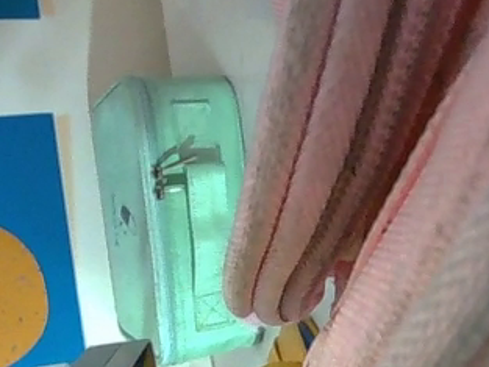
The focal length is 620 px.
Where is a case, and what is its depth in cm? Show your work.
Pixel: (167, 135)
Edge pixels: (161, 79), (192, 359)
Size in pixels = √((192 − 161)² + (359 − 79)²) = 282 px
Physical size ≈ 23.8 cm
Depth = focal length × physical size / size in pixels = 620 × 23.8 / 282 = 52.3 cm
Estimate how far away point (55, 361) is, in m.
0.66
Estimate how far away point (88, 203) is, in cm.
69.0
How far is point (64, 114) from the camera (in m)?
0.69
